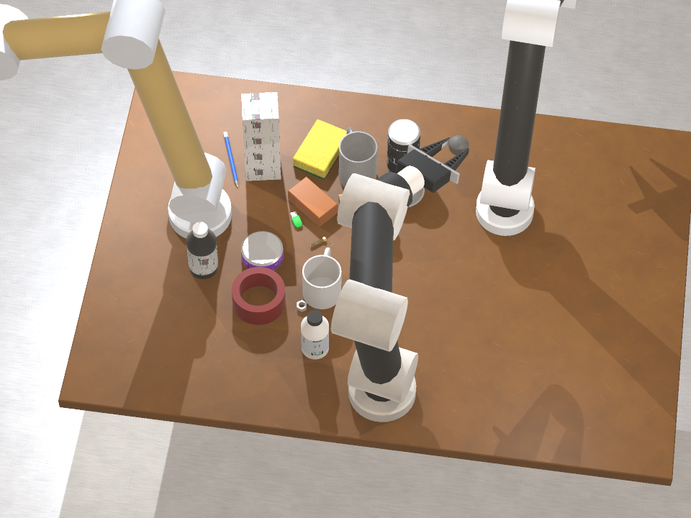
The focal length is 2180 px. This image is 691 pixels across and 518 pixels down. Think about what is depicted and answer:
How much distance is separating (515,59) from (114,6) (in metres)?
0.770

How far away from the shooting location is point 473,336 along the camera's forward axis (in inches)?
170.41

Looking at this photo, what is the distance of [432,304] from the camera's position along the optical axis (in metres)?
4.368

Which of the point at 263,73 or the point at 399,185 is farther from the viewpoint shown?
the point at 263,73

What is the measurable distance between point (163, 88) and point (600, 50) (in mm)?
1749

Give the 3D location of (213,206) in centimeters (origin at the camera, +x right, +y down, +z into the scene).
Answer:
(-26.3, -10.5, 434.6)

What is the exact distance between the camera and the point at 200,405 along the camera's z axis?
4.241 meters

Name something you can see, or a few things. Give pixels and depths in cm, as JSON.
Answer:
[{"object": "pen", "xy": [231, 157], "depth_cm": 455.0}]

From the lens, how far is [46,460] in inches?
191.98

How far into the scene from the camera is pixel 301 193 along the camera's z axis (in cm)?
447.0

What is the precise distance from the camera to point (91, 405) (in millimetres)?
4243

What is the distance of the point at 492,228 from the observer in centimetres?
444.2

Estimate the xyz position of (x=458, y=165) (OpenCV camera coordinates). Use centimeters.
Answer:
(21.7, -18.1, 419.7)

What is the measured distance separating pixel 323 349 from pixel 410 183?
1.301ft

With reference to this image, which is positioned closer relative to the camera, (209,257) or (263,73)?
(209,257)

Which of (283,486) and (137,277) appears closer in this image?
(137,277)

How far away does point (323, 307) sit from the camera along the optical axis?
171.46 inches

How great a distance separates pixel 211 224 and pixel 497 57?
52.26 inches
